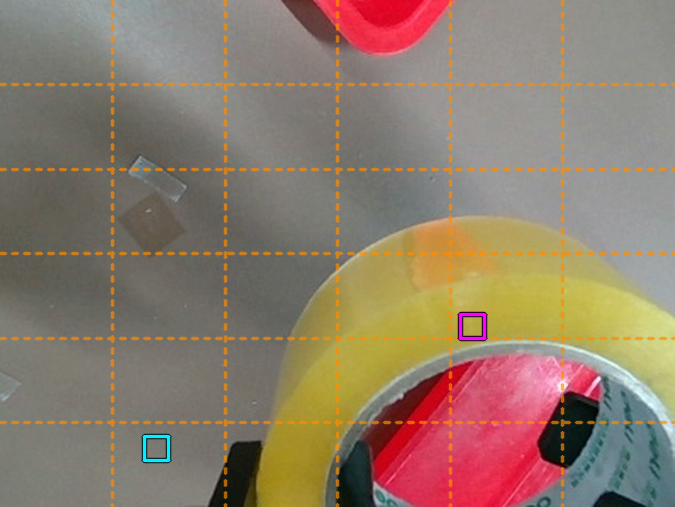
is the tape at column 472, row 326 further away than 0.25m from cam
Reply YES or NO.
NO.
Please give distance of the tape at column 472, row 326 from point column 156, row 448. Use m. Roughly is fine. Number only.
0.33
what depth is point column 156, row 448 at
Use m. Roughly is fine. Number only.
0.41
